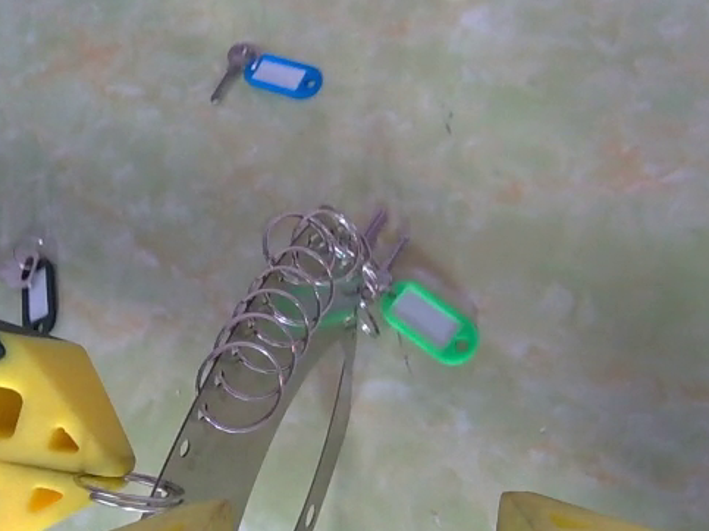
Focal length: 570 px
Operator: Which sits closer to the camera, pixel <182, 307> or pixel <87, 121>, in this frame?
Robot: Pixel <182, 307>
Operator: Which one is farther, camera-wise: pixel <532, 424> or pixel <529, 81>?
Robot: Pixel <529, 81>
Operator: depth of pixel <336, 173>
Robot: 30.0 cm
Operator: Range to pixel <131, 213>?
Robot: 32.7 cm
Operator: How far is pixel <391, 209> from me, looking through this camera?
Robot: 28.4 cm
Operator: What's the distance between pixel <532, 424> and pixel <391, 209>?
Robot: 12.1 cm
